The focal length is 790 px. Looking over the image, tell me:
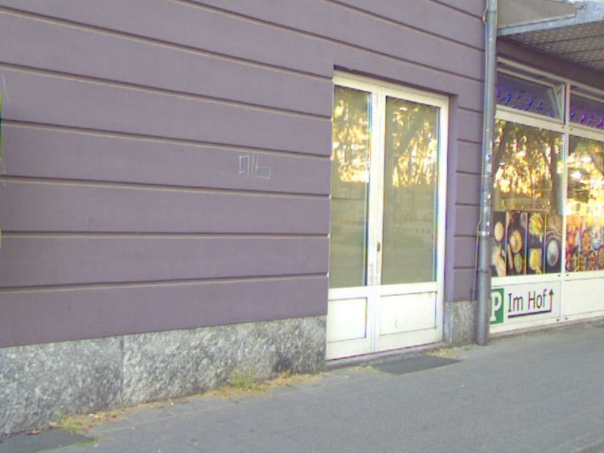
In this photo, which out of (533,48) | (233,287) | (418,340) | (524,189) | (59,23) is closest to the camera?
(59,23)

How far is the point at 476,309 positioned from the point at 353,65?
2974mm

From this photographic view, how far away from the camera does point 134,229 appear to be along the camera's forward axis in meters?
5.13

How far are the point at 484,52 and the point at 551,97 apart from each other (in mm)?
2342

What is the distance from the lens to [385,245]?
7.46 metres

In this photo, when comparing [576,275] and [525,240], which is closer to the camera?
[525,240]

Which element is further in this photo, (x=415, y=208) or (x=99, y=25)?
(x=415, y=208)

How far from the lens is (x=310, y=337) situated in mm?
6430

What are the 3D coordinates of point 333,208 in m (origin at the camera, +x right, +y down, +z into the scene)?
(0.26, -0.15, 6.83)

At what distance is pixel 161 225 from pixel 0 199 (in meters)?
1.17

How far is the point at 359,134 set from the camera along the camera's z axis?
707 centimetres

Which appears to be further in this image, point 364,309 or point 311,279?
point 364,309

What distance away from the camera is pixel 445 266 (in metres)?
8.12

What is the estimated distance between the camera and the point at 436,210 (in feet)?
26.4

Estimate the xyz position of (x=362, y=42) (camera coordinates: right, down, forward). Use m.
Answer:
(0.51, -1.53, 6.87)

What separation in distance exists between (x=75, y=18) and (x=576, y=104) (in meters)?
9.33

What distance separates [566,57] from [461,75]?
2379 mm

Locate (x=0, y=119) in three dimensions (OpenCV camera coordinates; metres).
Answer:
(-1.63, -0.56, 4.14)

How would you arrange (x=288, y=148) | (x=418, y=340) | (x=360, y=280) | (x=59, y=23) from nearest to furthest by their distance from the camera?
(x=59, y=23), (x=288, y=148), (x=360, y=280), (x=418, y=340)

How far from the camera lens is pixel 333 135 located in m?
6.82

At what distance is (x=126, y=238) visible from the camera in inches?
200

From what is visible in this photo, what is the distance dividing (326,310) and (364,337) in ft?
2.43

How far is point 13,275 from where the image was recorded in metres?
4.47
